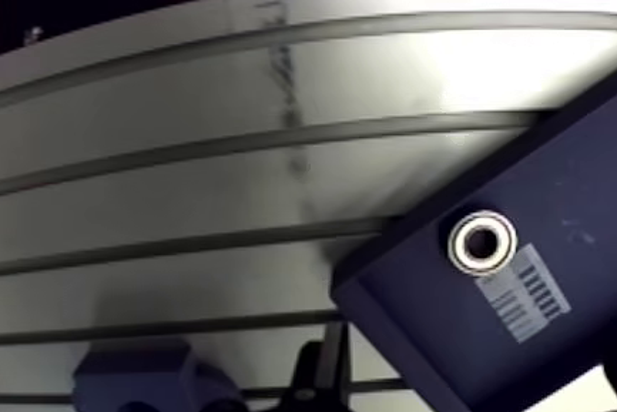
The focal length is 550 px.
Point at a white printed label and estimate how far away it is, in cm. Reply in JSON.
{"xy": [522, 292], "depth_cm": 29.0}
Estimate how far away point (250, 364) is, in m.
0.312
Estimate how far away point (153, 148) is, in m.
0.253
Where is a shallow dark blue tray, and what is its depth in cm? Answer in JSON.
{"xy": [616, 188], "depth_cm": 26.8}
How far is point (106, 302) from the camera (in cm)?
29.0
